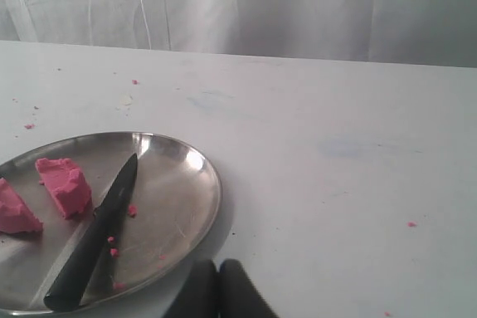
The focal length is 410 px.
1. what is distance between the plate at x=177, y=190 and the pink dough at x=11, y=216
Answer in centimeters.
15.7
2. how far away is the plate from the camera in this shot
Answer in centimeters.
42.8
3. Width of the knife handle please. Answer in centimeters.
2.1
